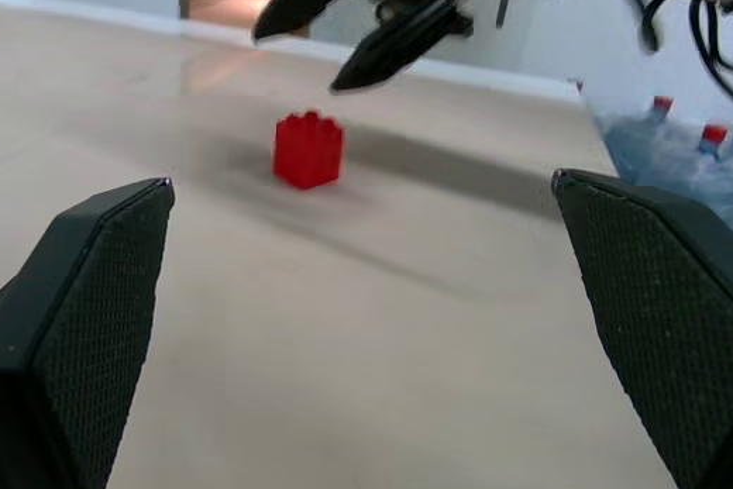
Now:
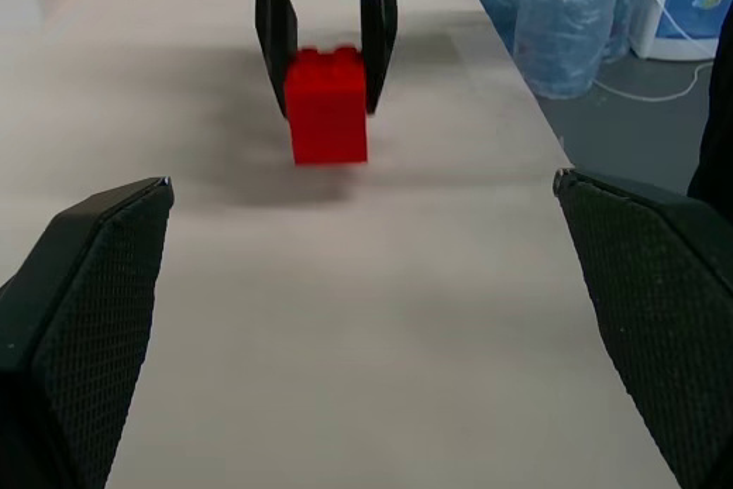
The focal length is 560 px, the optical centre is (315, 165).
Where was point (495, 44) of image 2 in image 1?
hidden
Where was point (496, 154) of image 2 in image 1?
hidden
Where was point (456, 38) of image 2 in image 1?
hidden
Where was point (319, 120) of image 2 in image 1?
moved
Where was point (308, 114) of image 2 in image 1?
moved
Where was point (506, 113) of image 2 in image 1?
hidden
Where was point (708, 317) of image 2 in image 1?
on the gripper
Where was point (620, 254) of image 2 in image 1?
on the gripper
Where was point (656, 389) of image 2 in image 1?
on the gripper
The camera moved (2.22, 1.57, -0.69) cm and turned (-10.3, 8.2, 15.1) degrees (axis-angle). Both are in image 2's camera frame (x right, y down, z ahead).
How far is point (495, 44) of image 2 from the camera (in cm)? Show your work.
In image 1: hidden, so can't triangulate
Depth ≈ 36.6 cm
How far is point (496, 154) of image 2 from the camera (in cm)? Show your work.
In image 1: hidden, so can't triangulate
Depth ≈ 26.0 cm
